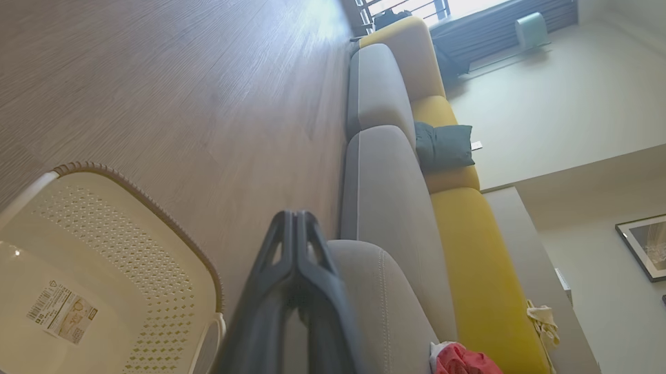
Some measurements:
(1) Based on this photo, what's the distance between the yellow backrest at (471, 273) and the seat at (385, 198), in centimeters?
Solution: 60 centimetres.
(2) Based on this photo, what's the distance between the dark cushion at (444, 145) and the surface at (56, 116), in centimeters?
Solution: 204 centimetres.
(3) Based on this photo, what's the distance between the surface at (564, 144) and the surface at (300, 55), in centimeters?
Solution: 194 centimetres.
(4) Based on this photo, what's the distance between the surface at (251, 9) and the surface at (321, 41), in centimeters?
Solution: 89 centimetres.
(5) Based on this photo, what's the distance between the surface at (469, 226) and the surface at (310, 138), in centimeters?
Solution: 99 centimetres.
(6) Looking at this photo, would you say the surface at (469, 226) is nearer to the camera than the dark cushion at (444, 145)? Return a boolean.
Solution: True
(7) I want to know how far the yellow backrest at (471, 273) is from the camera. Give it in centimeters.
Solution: 165 centimetres.
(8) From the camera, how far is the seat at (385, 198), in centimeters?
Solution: 143 centimetres.
